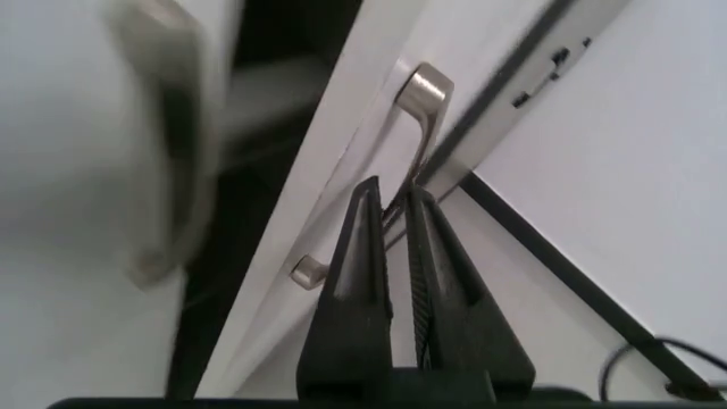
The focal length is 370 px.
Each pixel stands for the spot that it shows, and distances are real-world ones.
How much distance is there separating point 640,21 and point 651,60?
0.302 feet

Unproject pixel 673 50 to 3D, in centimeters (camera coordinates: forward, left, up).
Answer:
(80.1, -69.0, 35.1)

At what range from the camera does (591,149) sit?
0.96 m

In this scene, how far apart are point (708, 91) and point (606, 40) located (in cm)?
23.8

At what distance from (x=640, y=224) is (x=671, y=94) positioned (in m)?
0.31

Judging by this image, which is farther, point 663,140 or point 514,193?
point 514,193

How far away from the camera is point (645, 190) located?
92.7 cm

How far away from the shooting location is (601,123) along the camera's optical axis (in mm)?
927

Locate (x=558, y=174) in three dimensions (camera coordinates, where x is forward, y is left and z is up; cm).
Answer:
(103.6, -56.0, 10.1)

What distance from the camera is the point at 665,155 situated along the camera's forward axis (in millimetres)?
880

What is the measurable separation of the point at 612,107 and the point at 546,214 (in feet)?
1.04

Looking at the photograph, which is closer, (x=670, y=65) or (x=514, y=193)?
(x=670, y=65)

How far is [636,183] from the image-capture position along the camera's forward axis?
3.071 feet

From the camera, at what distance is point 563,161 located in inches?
39.88

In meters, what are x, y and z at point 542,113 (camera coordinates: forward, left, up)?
(0.995, -0.495, 0.263)

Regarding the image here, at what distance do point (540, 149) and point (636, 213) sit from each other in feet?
0.94

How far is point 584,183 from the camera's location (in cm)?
100.5

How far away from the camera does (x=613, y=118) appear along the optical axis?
0.91 m

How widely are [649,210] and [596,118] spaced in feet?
0.86

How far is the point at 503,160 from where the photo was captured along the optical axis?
1.09m
